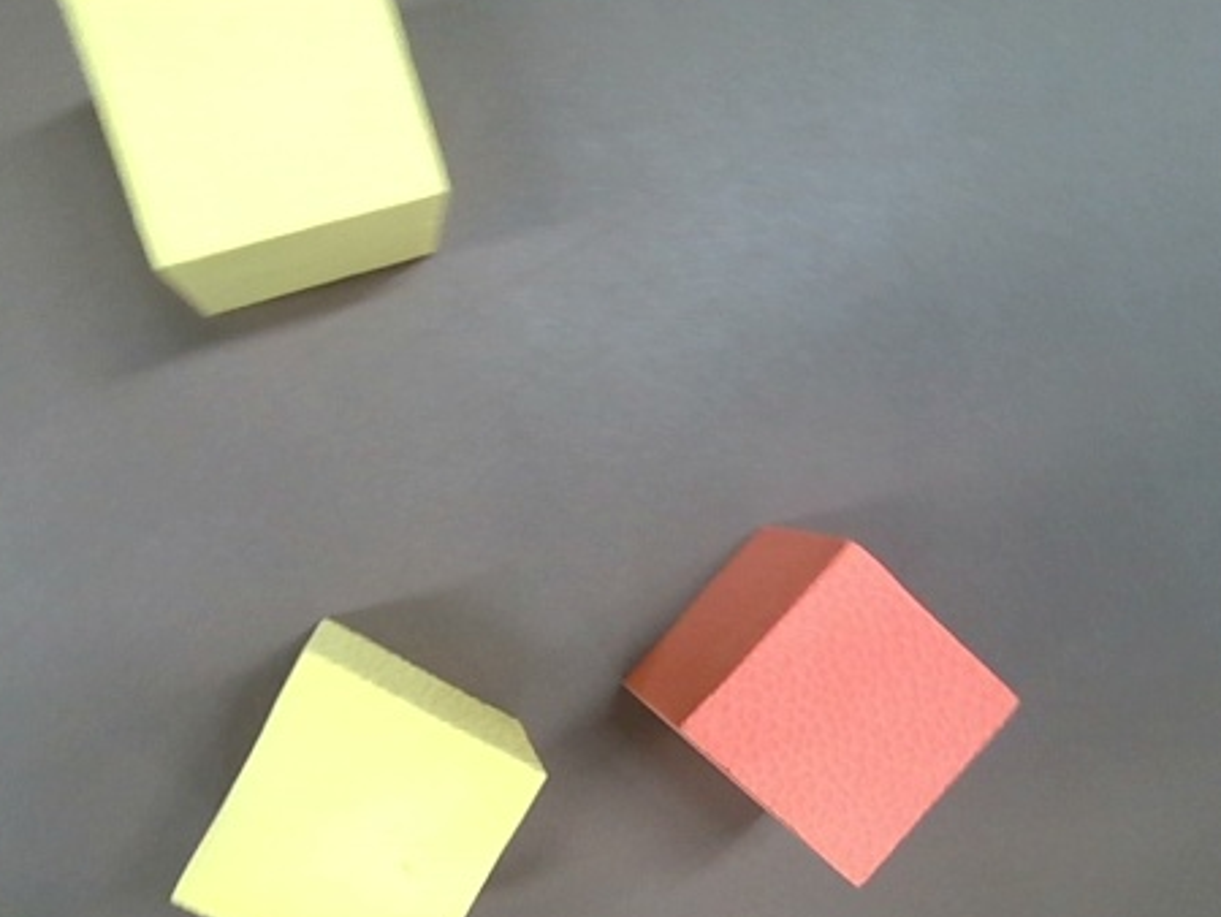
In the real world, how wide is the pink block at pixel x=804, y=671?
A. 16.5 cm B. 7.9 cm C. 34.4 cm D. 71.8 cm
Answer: B.
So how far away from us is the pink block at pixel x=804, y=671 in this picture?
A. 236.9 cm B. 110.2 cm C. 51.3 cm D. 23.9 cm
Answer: D.
